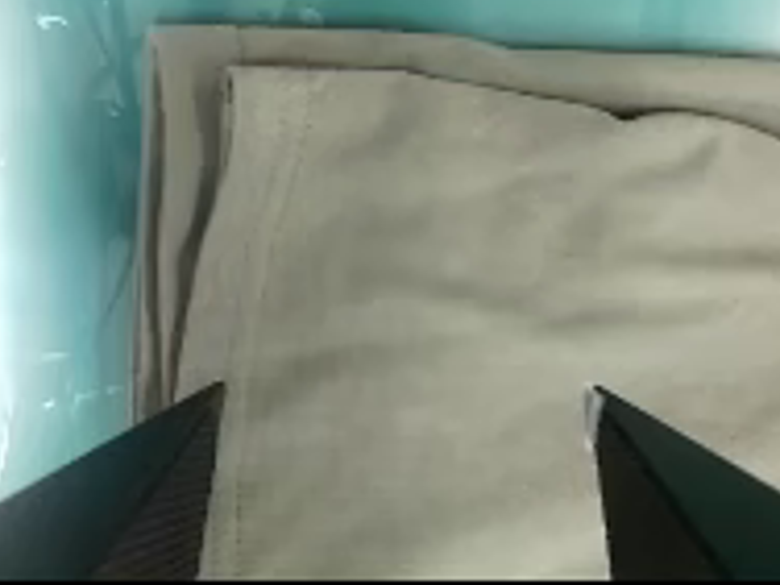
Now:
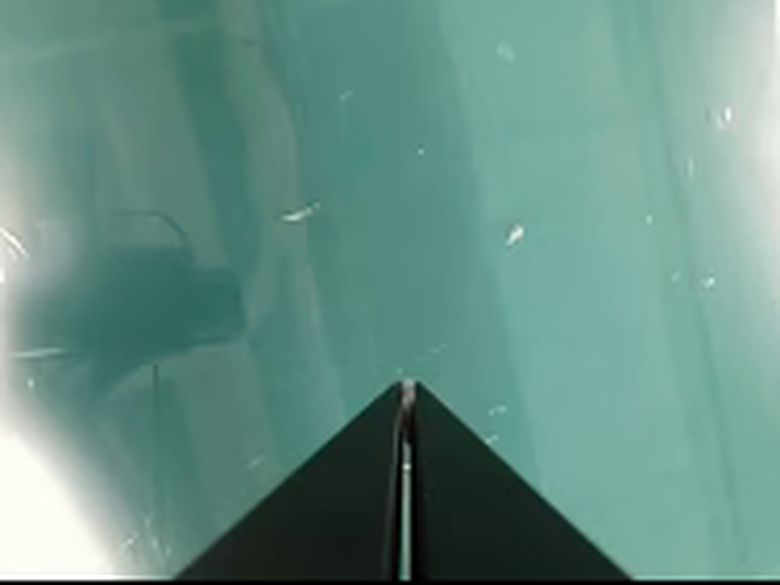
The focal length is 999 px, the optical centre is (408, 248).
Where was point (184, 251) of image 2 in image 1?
out of view
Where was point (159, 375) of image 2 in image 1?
out of view
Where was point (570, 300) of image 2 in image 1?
[281, 352]
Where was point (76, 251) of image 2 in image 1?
out of view
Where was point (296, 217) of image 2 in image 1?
out of view
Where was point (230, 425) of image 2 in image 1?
out of view
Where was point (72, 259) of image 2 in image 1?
out of view
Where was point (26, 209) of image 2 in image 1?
out of view
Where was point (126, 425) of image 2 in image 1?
out of view
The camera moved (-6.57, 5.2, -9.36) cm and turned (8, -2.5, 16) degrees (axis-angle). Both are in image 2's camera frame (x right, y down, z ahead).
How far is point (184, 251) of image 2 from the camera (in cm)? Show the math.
Match in image 1: out of view, so can't triangulate
Estimated depth ≈ 31.2 cm
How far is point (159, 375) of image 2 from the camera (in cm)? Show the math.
Match in image 1: out of view, so can't triangulate
Estimated depth ≈ 31.4 cm
